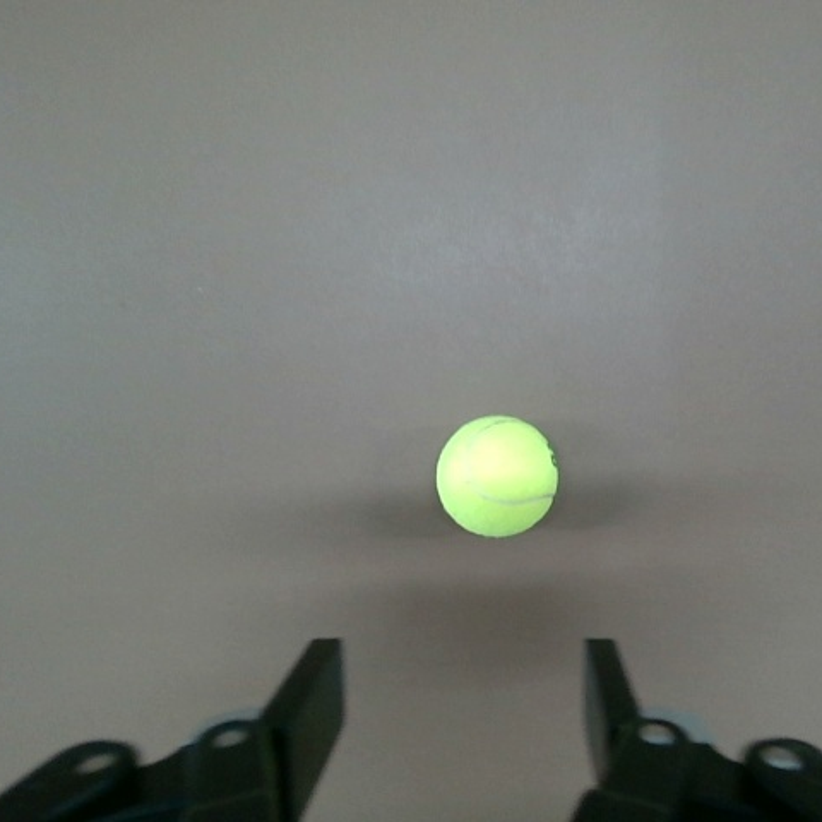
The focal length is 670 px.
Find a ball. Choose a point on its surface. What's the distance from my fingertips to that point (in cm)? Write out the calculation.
Where the fingertips would meet: at (462, 669), depth: about 16.4 cm
Ball: at (499, 476), depth: about 35.5 cm
Forward = object depth - fingertip depth = 35.5 - 16.4 = 19.1 cm
Right of the fingertips: about 0.8 cm
Down from the fingertips: about -3.1 cm
Total distance = sqrt(forward^2 + right^2 + down^2) = sqrt(19.1^2 + 0.8^2 + (-3.1)^2) = 19.4 cm
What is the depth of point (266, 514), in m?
0.39
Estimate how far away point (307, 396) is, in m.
0.39
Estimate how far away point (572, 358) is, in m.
0.39
